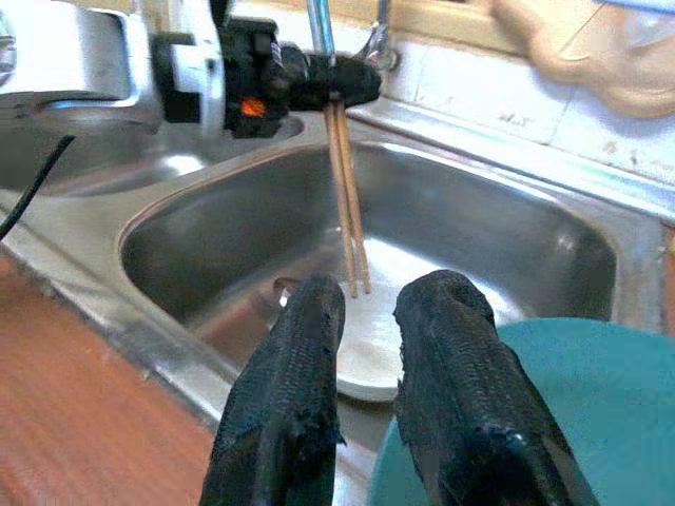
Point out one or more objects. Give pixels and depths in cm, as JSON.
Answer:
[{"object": "chopsticks", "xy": [346, 200], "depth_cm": 29.1}]

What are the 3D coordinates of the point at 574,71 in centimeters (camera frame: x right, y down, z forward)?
(24.8, -18.8, 44.6)

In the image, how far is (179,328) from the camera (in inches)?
9.18

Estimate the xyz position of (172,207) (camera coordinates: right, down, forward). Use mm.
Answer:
(-143, -37, 366)

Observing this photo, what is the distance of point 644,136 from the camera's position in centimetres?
44.7

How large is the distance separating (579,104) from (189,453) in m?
0.504

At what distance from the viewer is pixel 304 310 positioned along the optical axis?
8.2cm

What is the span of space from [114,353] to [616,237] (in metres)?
0.413

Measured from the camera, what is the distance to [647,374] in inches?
7.78

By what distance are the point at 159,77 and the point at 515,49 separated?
1.402ft

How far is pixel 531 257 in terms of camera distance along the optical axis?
46.3cm

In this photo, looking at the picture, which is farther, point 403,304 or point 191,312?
point 191,312

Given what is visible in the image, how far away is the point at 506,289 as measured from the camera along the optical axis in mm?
495

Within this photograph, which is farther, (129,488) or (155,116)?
(155,116)

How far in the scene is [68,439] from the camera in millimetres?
176

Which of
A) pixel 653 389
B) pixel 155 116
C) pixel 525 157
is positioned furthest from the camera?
pixel 525 157

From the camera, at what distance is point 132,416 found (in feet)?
0.614

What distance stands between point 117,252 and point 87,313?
0.225 feet
